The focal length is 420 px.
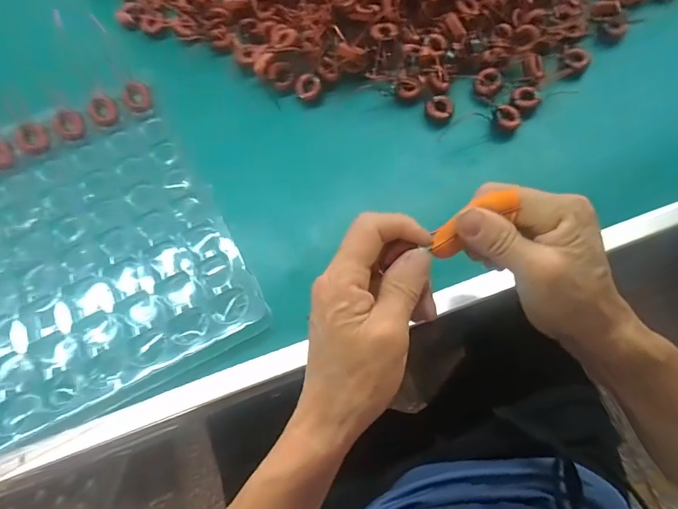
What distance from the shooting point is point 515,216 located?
0.807ft

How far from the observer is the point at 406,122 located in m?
0.405

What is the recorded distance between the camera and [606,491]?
15.88 inches

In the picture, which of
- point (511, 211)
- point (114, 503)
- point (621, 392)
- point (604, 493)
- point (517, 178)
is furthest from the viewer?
point (114, 503)

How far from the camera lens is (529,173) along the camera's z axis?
0.354 m

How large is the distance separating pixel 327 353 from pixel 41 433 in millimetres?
234

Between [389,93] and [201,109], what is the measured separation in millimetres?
185

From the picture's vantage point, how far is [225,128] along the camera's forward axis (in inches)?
15.98

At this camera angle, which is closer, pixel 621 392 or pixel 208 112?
pixel 621 392

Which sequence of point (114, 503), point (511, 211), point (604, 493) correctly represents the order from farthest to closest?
point (114, 503) → point (604, 493) → point (511, 211)

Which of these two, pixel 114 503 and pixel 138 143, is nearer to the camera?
pixel 138 143

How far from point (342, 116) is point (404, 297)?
0.811ft

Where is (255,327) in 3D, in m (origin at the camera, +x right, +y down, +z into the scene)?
(-0.068, 0.059, 0.338)

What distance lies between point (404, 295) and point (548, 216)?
9.6 cm

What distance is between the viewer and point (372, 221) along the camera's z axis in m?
0.233

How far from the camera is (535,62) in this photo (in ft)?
1.322

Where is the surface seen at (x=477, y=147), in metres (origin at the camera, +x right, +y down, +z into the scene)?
(0.130, -0.101, 0.392)

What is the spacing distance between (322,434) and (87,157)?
34.3 centimetres

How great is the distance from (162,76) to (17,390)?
0.305 m

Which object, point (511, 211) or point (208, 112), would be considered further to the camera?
point (208, 112)

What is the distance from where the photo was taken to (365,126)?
40.9 centimetres

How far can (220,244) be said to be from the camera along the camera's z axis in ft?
1.185

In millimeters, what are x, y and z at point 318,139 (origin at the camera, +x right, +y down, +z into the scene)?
(-20, -114, 415)
